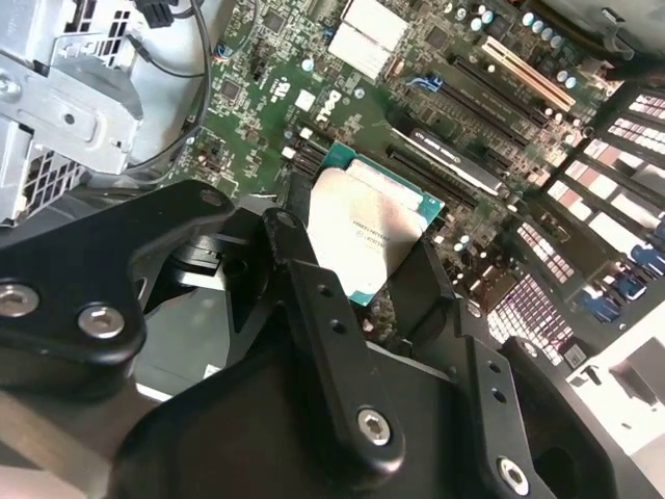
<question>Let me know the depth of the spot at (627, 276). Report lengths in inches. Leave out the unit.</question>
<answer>10.4</answer>
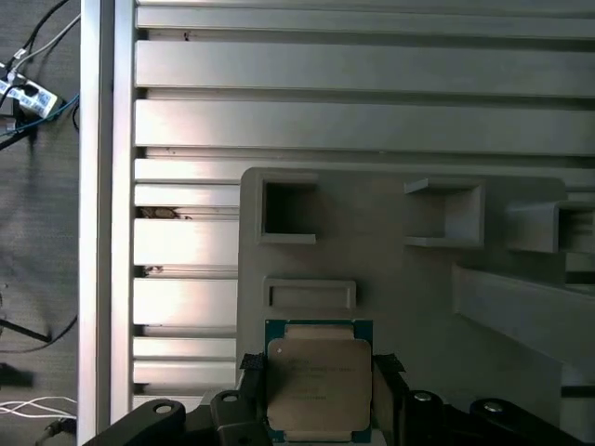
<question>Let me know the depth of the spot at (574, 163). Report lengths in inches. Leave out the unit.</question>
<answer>9.8</answer>
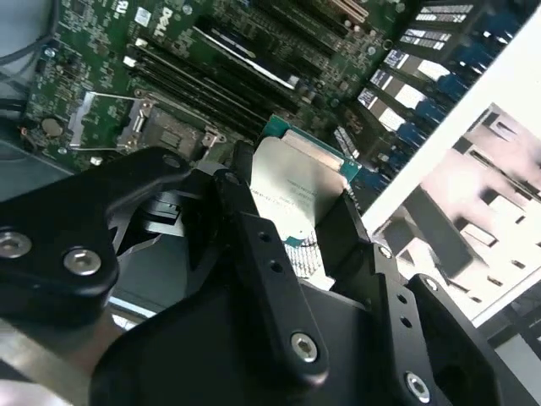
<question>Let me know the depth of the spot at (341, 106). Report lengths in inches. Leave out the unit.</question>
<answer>13.4</answer>
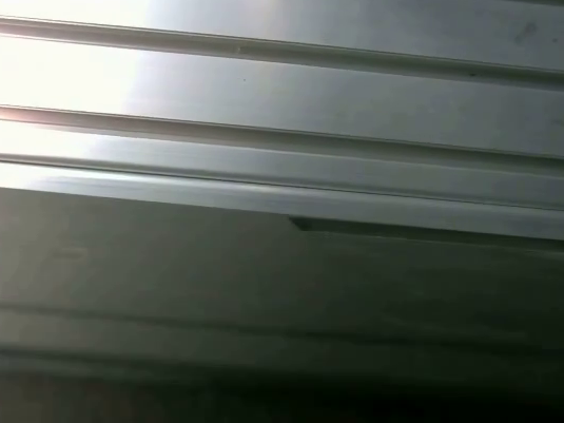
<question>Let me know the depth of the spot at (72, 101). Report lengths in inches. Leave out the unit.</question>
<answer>7.5</answer>
